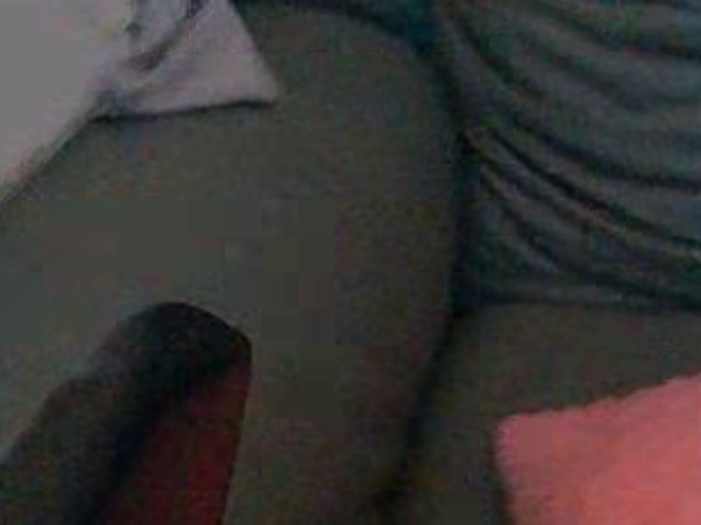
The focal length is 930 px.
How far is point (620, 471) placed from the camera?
266mm

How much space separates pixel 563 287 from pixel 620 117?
99mm

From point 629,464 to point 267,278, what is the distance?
15.2 centimetres

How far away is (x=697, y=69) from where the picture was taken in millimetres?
444

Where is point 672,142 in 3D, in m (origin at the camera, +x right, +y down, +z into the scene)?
(0.163, -0.061, 0.453)

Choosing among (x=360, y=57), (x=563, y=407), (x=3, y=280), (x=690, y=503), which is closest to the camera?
(x=690, y=503)

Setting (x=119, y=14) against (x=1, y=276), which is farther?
(x=119, y=14)

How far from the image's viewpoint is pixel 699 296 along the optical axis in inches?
18.46

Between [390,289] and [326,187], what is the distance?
0.053m

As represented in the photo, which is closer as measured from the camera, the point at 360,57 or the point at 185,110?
the point at 185,110

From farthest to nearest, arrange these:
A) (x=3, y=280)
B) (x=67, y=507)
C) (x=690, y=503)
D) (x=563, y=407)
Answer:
(x=563, y=407), (x=3, y=280), (x=690, y=503), (x=67, y=507)

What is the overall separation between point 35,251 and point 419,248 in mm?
180

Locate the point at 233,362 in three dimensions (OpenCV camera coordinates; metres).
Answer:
(-0.012, 0.010, 0.098)

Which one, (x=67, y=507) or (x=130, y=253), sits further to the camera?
(x=130, y=253)

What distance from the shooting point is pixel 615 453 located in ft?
0.900

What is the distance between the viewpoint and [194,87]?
0.432m

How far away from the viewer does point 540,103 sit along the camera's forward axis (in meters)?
0.486

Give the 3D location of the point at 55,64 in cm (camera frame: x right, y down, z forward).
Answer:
(-11.4, -7.8, 39.0)

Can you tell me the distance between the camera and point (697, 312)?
47.4cm

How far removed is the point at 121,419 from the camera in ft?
0.250

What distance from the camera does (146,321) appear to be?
0.094m

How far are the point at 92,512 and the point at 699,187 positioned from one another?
0.435 m

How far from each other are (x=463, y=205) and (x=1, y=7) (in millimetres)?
254
